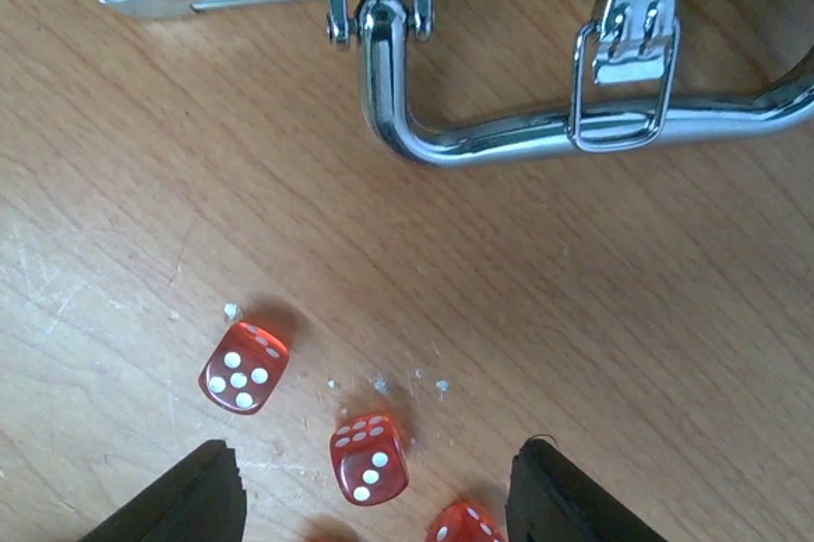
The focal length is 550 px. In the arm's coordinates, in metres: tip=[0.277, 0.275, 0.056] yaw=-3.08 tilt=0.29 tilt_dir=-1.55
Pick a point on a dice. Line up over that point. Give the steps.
Dice: at (370, 458)
Spot straight below the gripper: (373, 382)
Gap right in the picture ≈ -0.001 m
Gap up in the picture ≈ -0.013 m
Picture right, in the arm's axes = (cos(yaw), sin(yaw)) = (cos(-3.08), sin(-3.08)) = (-0.998, -0.062)
Picture up, in the arm's axes = (-sin(yaw), cos(yaw)) = (0.062, -0.998)
Move = gap right × picture right + gap up × picture up = -0.001 × (-0.998, -0.062) + (-0.013) × (0.062, -0.998) = (0.000, 0.013) m
Target = tip + move = (0.277, 0.275) + (0.000, 0.013) = (0.277, 0.288) m
Distance to move = √(0.000² + 0.013²) = 0.013 m
Lined up already (within 0.02 m)? 0.013 < 0.02, so yes
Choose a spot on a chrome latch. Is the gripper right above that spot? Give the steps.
Chrome latch: at (626, 45)
Spot straight below the gripper: (373, 382)
Gap right in the picture ≈ 0.048 m
Gap up in the picture ≈ 0.075 m
Picture right, in the arm's axes = (cos(yaw), sin(yaw)) = (cos(-3.08), sin(-3.08)) = (-0.998, -0.062)
Picture up, in the arm's axes = (-sin(yaw), cos(yaw)) = (0.062, -0.998)
Move = gap right × picture right + gap up × picture up = 0.048 × (-0.998, -0.062) + 0.075 × (0.062, -0.998) = (-0.043, -0.078) m
Target = tip + move = (0.277, 0.275) + (-0.043, -0.078) = (0.234, 0.197) m
Distance to move = √((-0.043)² + (-0.078)²) = 0.089 m
Lined up (within 0.02 m)? 0.089 ≥ 0.02, so no
